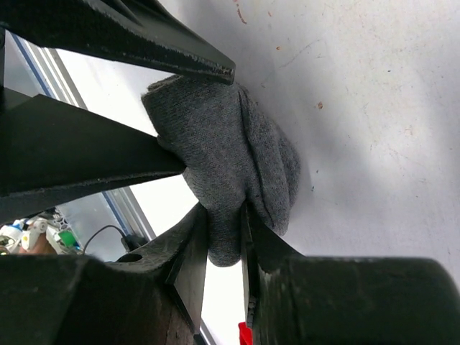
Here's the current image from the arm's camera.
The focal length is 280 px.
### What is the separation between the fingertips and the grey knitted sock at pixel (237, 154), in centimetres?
3.7 cm away.

